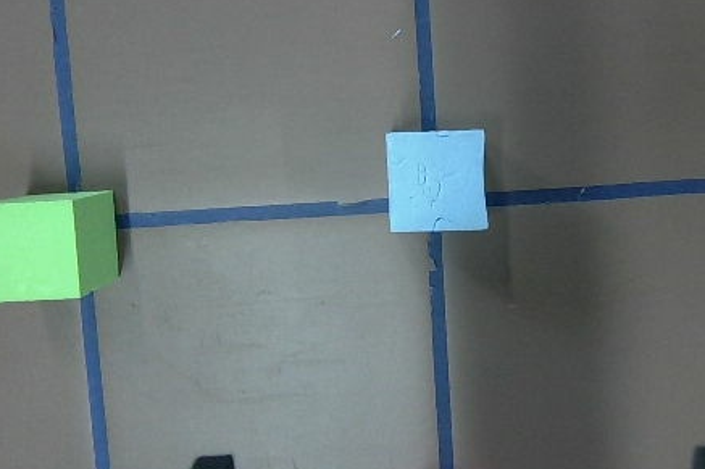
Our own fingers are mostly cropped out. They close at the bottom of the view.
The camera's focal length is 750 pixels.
Input: Align with the block at column 47, row 245: left or right?
Output: I'd say left.
Input: How far forward is the block at column 47, row 245, measured from the fingertips along where the gripper points? No need to be exact.
Output: Roughly 0.29 metres.
